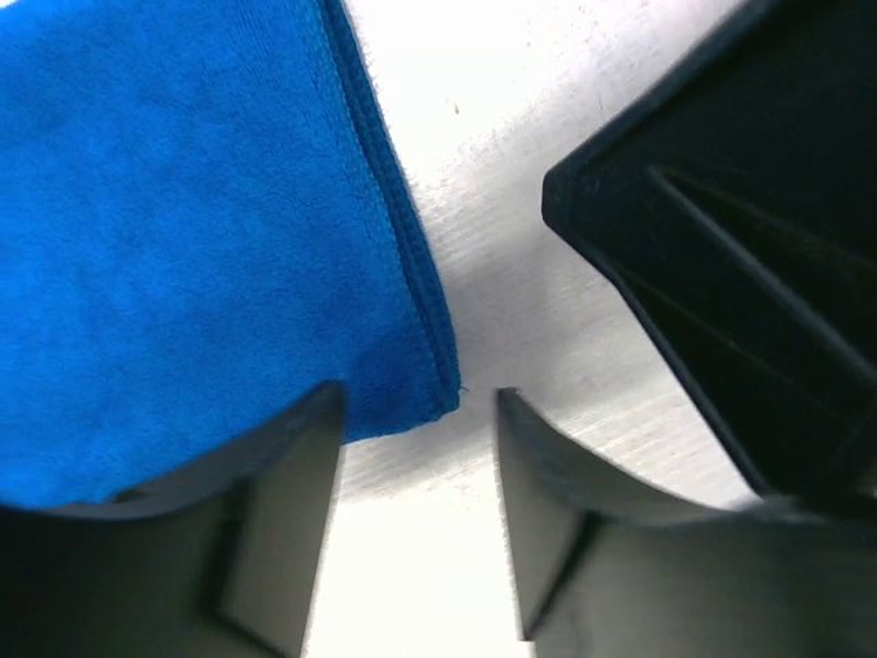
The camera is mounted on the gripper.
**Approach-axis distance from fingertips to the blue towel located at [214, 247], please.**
approx. 4.1 centimetres

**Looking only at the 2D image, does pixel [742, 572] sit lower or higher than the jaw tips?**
lower

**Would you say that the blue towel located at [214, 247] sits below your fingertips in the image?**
no

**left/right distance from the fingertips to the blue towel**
left: 6.3 centimetres

